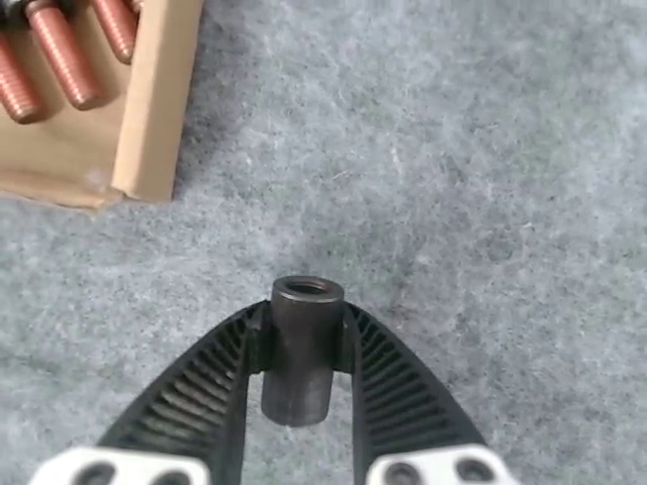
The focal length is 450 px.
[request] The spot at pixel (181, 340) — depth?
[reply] 14.6 cm
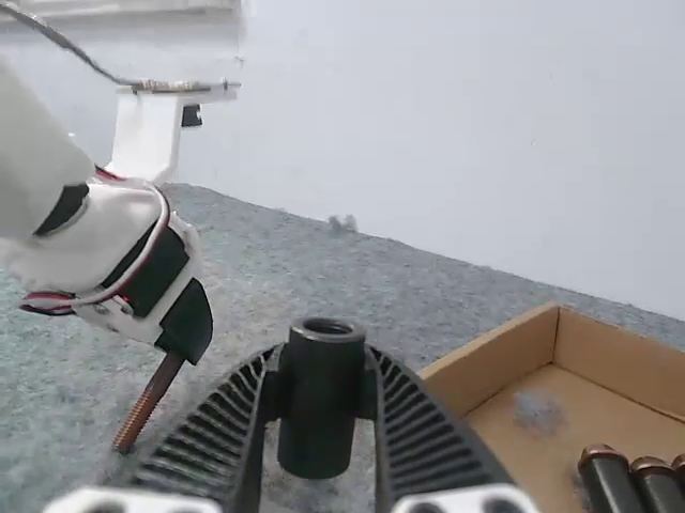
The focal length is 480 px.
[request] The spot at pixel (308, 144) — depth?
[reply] 55.8 cm
